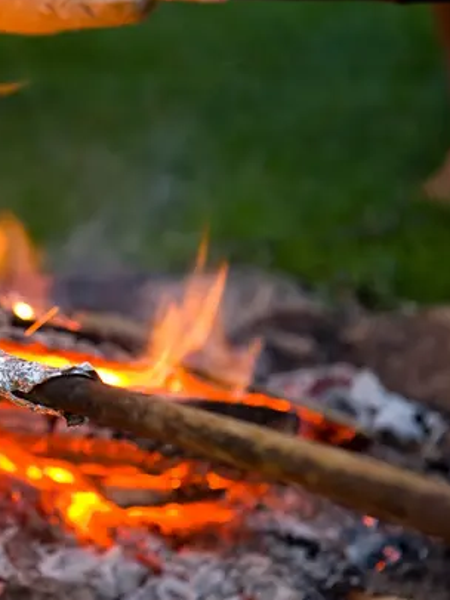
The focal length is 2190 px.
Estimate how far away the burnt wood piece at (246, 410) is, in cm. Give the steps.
Edge pixels: (70, 324), (360, 449)
True size ≈ 19.0 cm
Size in the image = sqrt((360 - 70)^2 + (449 - 324)^2) = 316 px
Depth = focal length * true size / size in the image = 2190 * 19.0 / 316 = 131.7 cm
